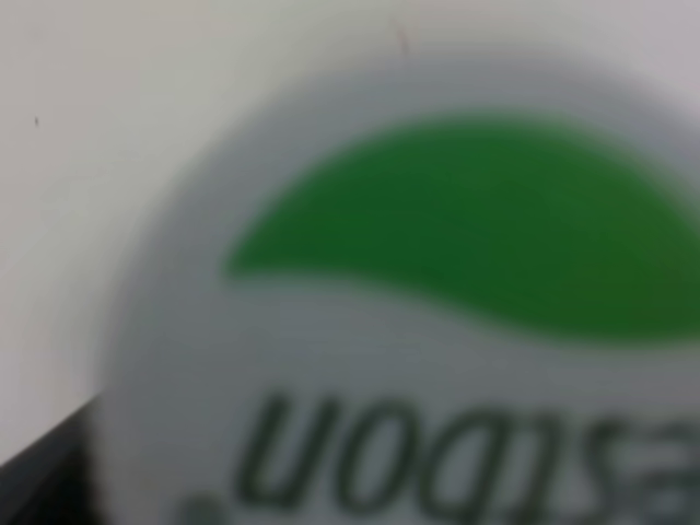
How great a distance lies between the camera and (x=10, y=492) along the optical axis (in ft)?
0.268

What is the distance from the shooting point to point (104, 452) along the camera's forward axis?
0.095m

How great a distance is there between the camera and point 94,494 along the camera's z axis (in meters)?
0.091

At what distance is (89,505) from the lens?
0.295 ft

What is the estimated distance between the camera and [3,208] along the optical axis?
0.179 m

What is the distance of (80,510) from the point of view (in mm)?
87
